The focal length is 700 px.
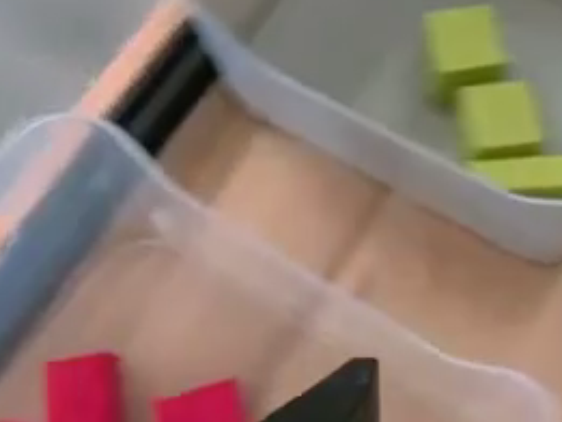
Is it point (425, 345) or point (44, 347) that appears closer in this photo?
point (425, 345)

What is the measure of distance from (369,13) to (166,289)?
0.160 m

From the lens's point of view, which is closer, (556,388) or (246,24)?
(556,388)

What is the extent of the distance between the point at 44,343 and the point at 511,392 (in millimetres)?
187

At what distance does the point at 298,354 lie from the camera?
0.285 metres

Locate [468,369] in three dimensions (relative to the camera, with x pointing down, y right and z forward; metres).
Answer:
(0.064, 0.076, 0.273)

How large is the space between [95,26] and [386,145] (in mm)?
1292

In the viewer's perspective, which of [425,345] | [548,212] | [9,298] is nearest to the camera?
[548,212]

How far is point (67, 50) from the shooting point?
1.444 metres

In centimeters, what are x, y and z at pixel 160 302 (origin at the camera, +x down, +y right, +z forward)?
(3.8, -4.7, 30.1)

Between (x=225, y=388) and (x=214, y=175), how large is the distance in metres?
0.100

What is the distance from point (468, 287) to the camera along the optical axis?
0.287m

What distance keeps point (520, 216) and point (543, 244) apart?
24 mm

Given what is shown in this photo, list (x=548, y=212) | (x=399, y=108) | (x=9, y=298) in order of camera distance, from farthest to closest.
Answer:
(x=399, y=108)
(x=9, y=298)
(x=548, y=212)

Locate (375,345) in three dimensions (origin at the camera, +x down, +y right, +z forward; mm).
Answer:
(55, 39, 283)

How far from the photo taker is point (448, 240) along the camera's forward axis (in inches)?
11.69

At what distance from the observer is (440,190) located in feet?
0.904

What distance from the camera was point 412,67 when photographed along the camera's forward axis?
1.080 ft

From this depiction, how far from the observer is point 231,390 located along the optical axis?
0.263 metres

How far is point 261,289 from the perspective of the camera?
0.298 meters

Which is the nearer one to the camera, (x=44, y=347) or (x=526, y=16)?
(x=44, y=347)

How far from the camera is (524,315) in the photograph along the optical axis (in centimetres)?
28.0
